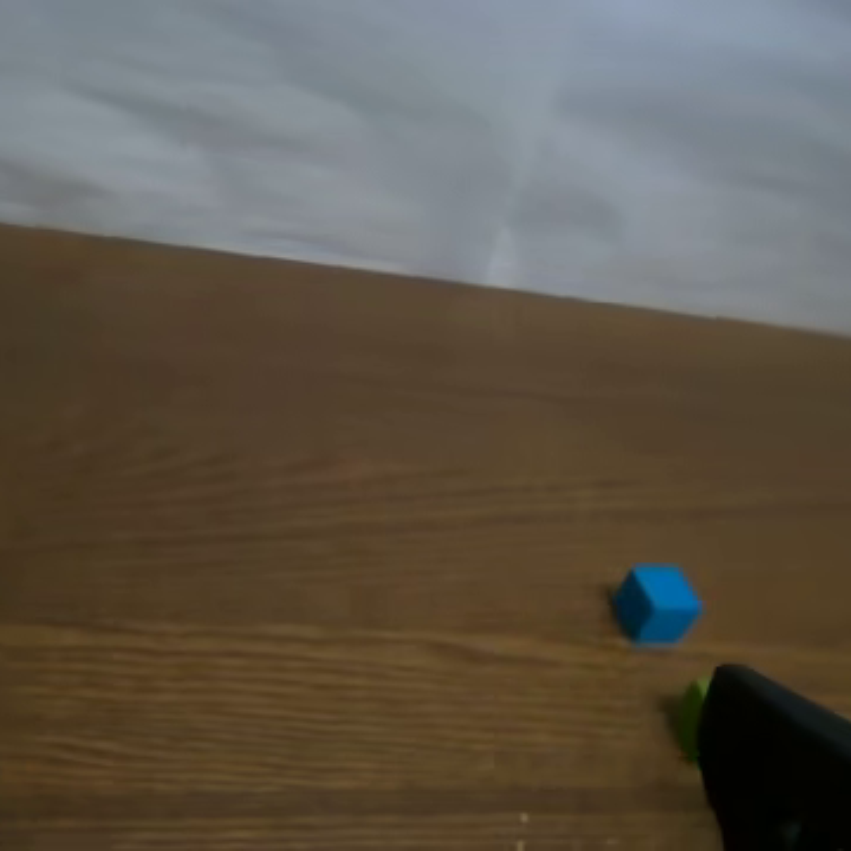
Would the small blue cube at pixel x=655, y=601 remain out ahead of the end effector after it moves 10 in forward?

No

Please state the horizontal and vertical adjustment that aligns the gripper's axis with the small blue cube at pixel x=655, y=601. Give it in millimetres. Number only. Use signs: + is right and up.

(+151, -160)

